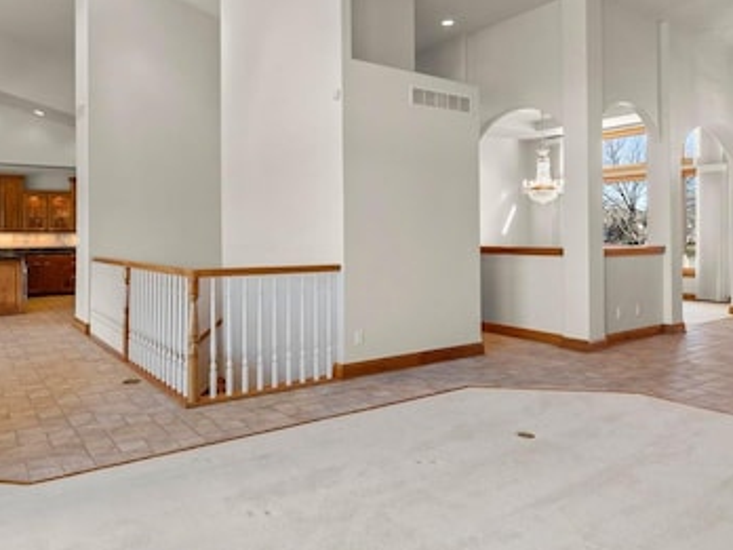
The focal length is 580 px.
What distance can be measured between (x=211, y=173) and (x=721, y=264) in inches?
346

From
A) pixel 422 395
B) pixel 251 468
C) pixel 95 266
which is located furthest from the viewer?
pixel 95 266

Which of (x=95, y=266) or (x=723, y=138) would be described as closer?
(x=95, y=266)

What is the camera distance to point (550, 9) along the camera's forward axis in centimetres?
660

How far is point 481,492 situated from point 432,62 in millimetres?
6895

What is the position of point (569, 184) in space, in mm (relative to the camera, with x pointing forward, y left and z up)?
(6348, -2216, 991)

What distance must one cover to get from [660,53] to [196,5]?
6.24 meters

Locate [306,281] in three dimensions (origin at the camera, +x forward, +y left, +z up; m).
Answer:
(4.96, 0.51, -0.05)

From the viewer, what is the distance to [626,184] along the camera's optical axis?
456 inches

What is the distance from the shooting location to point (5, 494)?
2.80m

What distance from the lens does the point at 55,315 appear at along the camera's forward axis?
9.37 metres

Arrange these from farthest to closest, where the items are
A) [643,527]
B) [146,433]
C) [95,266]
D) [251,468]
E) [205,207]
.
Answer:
[205,207] → [95,266] → [146,433] → [251,468] → [643,527]

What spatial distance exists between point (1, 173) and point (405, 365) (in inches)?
437

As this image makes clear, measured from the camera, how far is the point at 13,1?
8884mm

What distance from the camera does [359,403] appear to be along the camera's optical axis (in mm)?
4286

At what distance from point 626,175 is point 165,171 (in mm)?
8612

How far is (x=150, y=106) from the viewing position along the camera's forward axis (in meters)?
8.07

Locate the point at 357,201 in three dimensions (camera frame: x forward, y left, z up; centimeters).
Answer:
(503, 8, 64)

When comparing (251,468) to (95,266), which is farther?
(95,266)

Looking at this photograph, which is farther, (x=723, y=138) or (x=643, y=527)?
(x=723, y=138)

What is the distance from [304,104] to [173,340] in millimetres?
2442

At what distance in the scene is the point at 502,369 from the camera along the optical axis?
17.4 feet

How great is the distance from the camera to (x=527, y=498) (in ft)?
8.98
